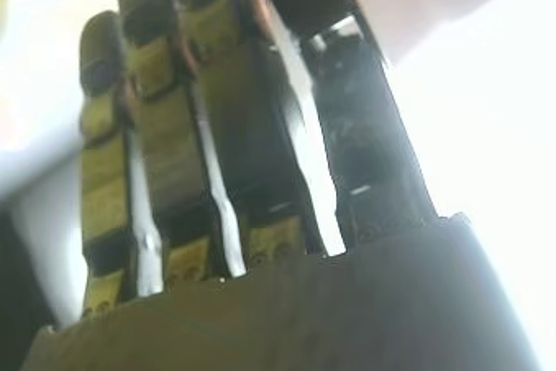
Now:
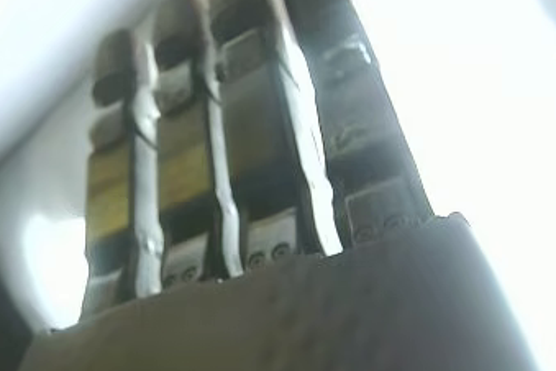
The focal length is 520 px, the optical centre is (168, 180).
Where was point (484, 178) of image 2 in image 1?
[543, 237]
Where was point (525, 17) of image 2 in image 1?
out of view
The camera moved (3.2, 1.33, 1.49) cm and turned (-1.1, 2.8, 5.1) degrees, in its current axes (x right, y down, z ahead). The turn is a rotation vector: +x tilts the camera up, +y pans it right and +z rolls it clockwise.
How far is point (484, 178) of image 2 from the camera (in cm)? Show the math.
Match in image 1: (543, 237)
Lens distortion: too large to triangulate
Depth by eye ≈ 40.3 cm
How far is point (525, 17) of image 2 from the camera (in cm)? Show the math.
Match in image 1: out of view, so can't triangulate
Depth by eye ≈ 35.6 cm
